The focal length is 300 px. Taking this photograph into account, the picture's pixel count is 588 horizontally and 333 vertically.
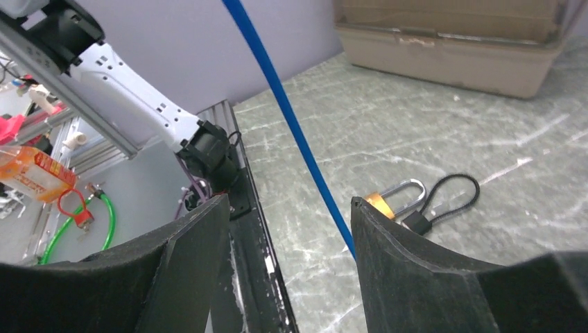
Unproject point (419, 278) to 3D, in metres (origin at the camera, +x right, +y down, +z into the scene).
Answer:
(0.025, 0.023, 0.062)

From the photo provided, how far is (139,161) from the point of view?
2.600 ft

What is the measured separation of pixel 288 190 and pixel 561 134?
1.506 ft

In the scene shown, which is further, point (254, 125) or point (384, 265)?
point (254, 125)

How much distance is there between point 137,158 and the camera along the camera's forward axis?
803 mm

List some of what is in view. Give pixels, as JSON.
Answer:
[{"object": "padlock", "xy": [379, 201]}, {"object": "cable", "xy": [294, 132]}]

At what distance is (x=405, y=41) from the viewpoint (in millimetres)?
574

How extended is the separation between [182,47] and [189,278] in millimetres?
728

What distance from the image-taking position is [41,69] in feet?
2.045

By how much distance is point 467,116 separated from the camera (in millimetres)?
551

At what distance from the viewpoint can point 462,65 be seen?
0.548 metres

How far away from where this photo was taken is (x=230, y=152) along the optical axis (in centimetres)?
68.5

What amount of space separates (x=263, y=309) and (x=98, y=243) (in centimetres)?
43.3

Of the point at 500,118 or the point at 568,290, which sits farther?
the point at 500,118

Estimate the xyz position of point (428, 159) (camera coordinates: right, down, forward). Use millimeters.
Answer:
(224, -9, 521)

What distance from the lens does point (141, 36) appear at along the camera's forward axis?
2.177 ft

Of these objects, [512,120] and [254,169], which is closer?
[512,120]

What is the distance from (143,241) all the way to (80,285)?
39 millimetres
